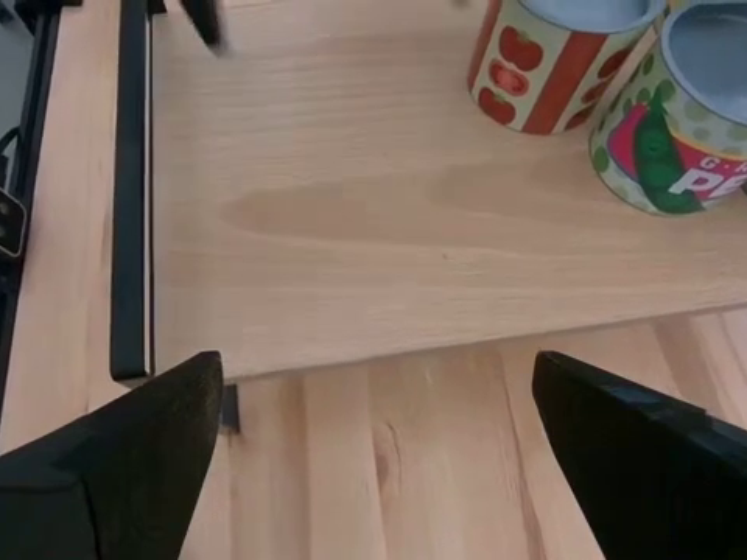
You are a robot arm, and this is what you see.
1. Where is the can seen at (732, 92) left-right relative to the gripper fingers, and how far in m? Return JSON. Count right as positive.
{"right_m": 0.128}
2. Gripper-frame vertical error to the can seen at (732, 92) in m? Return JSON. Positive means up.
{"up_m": 0.057}
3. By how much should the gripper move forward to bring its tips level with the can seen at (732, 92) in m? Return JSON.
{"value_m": 0.094}
